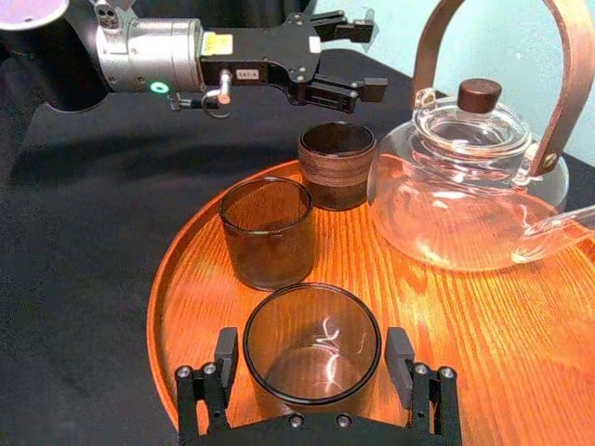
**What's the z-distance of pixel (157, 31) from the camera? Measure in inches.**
11.5 in or so.

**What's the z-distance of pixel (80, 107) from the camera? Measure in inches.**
12.6 in or so.

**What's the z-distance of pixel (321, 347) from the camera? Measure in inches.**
8.3 in or so.

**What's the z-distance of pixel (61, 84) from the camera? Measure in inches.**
11.7 in or so.

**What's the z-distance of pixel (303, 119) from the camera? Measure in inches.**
20.3 in or so.

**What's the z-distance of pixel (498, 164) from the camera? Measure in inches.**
9.3 in or so.

